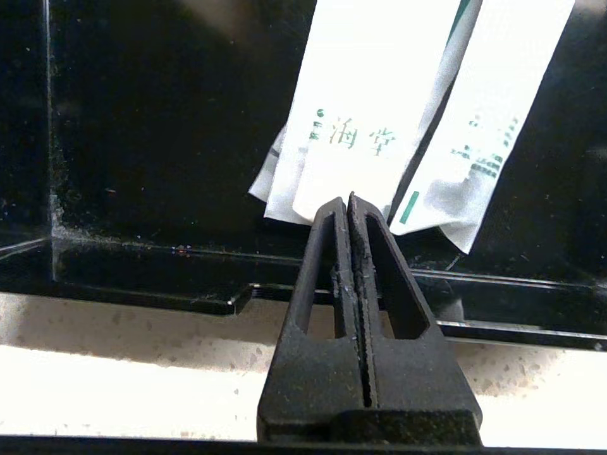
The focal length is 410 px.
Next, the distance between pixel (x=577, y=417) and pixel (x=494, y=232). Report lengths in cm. about 7.6 centimeters
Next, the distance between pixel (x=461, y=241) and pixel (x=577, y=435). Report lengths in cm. about 8.6 centimeters
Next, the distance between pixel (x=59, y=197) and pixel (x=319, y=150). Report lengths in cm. about 10.2 centimeters
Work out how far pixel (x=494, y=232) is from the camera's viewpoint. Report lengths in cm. about 15.5 centimeters
